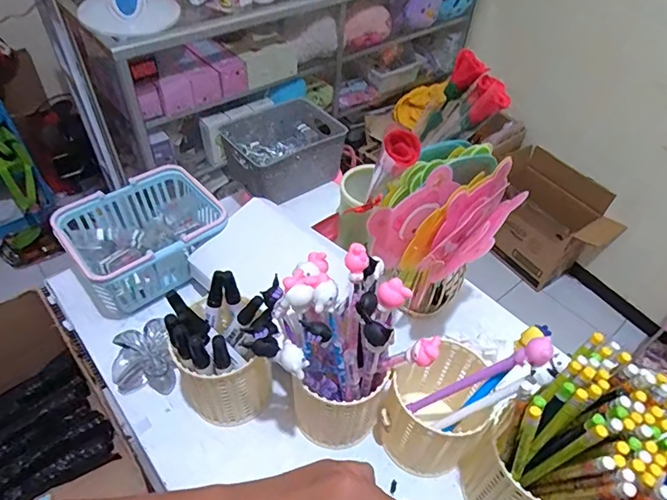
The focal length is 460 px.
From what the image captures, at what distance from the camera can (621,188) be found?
1702mm

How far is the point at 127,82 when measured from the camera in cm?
118.6

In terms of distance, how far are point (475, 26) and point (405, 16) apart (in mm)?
360

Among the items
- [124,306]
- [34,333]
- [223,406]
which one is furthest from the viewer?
[34,333]

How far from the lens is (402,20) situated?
5.742ft

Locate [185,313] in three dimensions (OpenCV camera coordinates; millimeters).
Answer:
(-122, 52, 380)

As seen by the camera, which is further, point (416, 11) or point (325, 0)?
point (416, 11)

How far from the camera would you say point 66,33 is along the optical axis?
1377mm

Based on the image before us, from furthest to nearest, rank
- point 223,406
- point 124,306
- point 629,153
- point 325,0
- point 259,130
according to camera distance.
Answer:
point 629,153, point 325,0, point 259,130, point 124,306, point 223,406

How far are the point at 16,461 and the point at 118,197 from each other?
474 mm

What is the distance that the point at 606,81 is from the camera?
165.8 cm

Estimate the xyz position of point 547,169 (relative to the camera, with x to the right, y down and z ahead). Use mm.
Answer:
(889, -335, 1916)

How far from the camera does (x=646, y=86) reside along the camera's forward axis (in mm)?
1558

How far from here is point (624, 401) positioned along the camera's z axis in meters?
0.285

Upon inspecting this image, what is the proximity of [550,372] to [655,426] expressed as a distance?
0.222 feet

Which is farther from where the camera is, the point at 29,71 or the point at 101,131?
the point at 29,71

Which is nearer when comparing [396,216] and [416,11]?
[396,216]

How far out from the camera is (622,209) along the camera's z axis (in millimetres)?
1724

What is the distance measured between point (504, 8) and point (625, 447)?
193.5cm

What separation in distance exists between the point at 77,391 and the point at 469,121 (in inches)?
28.64

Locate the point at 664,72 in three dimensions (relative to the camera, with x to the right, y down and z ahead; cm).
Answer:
(107.8, -57.9, 150.3)

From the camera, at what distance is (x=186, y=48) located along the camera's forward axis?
126.6 cm

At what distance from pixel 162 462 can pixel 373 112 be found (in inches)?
68.36
